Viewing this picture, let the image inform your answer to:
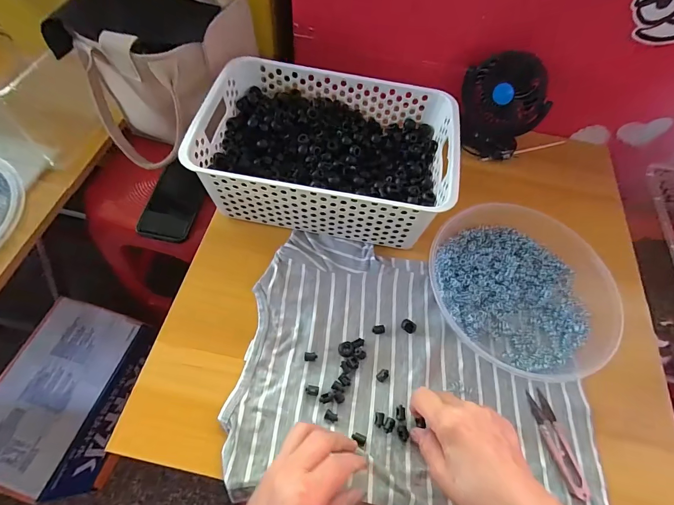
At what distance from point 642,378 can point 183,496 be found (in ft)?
2.903

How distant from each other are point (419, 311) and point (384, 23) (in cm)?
47.1

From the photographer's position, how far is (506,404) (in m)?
0.386

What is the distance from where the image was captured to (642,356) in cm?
44.0

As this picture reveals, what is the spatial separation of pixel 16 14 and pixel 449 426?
3.467ft

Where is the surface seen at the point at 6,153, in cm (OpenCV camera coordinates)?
(-50.2, -15.1, 52.7)

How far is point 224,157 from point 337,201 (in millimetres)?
168

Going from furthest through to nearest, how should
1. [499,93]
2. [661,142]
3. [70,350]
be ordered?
1. [70,350]
2. [661,142]
3. [499,93]

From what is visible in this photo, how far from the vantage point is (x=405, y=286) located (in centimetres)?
44.2

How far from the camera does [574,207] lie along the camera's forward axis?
621 mm

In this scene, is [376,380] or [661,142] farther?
[661,142]

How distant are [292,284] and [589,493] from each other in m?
0.378

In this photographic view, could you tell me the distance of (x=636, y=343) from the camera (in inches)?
17.73

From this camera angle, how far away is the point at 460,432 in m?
0.289

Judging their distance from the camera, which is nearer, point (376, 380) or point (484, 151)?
point (376, 380)

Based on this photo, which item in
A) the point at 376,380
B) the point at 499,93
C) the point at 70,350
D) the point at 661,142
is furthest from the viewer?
the point at 70,350

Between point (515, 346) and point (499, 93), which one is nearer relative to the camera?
point (515, 346)

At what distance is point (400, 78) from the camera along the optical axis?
617 millimetres

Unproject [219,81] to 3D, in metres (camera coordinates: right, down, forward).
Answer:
(-0.148, -0.216, 0.436)

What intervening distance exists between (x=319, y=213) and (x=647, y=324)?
0.449 m

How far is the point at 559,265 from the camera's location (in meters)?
0.462

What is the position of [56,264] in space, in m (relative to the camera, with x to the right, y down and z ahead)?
(-0.603, 0.026, 0.745)

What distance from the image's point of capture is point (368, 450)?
1.166 ft
